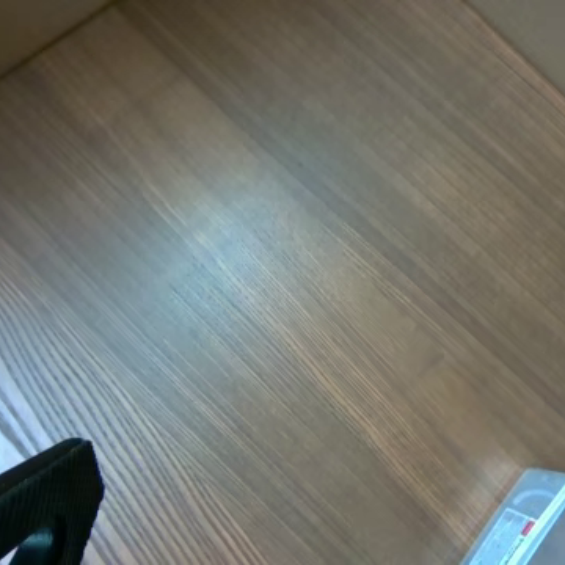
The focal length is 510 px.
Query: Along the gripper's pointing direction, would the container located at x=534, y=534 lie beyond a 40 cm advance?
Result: no
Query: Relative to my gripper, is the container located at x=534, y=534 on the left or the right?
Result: right
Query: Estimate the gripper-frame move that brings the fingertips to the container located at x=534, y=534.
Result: right 12.8 cm, down 22.9 cm, forward 16.1 cm
